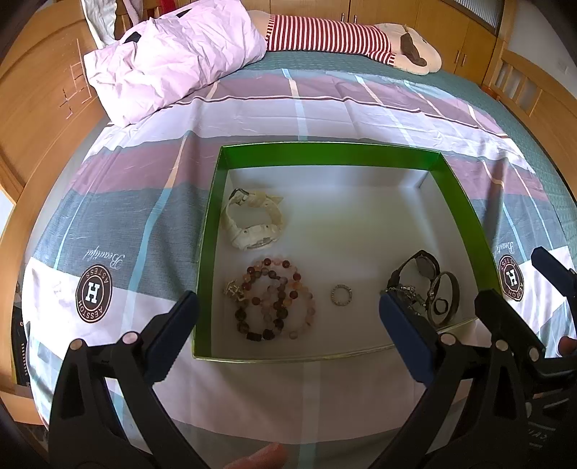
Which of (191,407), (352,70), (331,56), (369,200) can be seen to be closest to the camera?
(191,407)

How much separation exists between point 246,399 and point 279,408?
0.031 metres

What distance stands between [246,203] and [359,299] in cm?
15.4

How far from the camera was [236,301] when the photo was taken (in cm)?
20.5

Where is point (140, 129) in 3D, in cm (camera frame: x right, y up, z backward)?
(-33.2, 22.5, -37.8)

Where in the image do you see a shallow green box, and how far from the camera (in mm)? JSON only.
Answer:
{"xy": [324, 150], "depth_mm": 231}

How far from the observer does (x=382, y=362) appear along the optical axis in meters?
0.174

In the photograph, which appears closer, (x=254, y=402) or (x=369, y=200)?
(x=254, y=402)

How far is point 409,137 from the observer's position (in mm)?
359

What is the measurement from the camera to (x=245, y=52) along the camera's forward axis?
1.606 ft

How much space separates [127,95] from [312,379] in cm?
62.5

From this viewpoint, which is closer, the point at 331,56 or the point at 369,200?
the point at 369,200

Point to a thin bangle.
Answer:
[445, 299]

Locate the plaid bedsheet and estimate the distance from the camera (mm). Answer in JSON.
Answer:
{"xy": [144, 217], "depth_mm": 258}

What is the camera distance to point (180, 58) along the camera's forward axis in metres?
0.370

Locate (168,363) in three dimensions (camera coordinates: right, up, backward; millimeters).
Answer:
(-44, -49, -61)

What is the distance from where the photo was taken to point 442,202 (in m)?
0.237

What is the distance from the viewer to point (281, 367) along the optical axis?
0.175 meters

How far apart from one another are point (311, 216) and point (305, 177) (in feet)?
0.160

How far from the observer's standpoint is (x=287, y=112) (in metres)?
0.385
